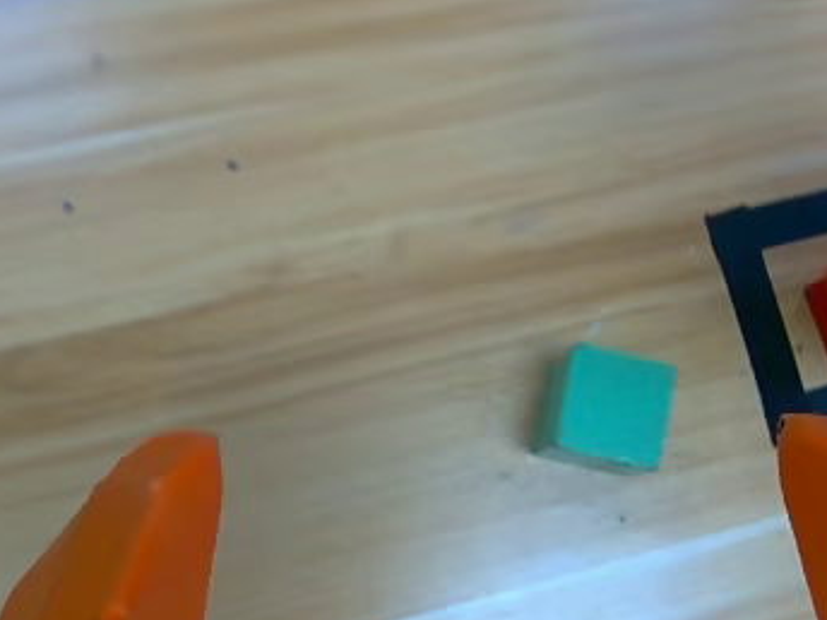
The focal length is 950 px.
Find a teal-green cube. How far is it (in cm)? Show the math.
Position in the image: (604, 421)
Opposite edges: (547, 396), (667, 420)
Size in pixels = sqrt((667 - 547)^2 + (420 - 396)^2) = 122 px
Physical size: about 4.5 cm
Depth = focal length * physical size / size in pixels = 950 * 4.5 / 122 = 35.0 cm
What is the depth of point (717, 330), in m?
0.40
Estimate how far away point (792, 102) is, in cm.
41.8
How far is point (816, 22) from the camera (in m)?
0.42
